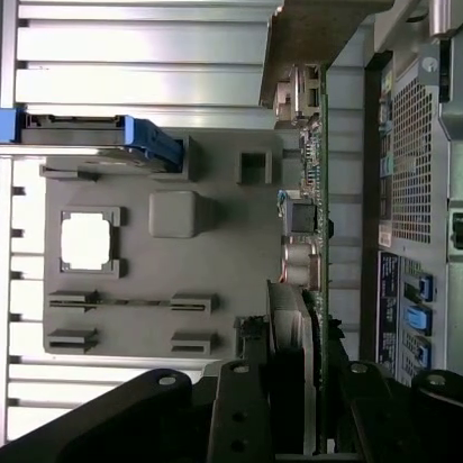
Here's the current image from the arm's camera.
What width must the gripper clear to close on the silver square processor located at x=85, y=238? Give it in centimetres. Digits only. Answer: 4.5
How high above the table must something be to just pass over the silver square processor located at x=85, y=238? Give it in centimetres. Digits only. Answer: 2.3
